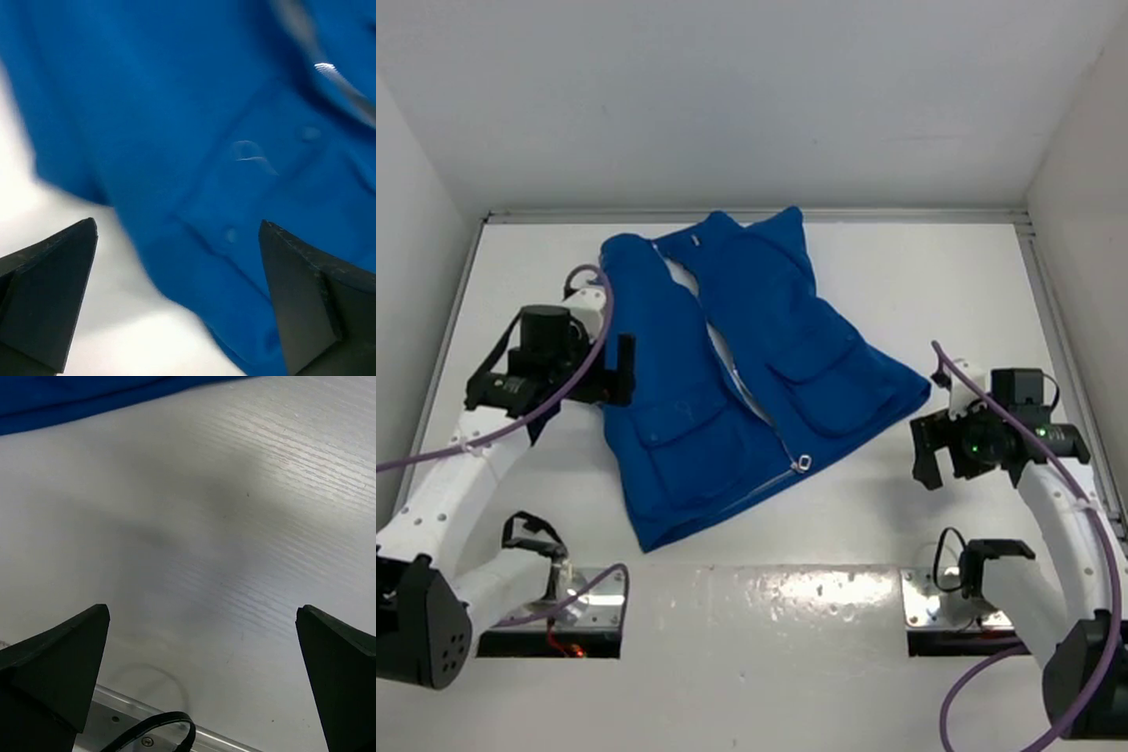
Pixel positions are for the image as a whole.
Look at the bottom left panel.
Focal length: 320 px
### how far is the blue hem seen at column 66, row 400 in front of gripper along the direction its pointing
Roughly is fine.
5 in

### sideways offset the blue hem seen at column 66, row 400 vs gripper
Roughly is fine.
3 in to the left

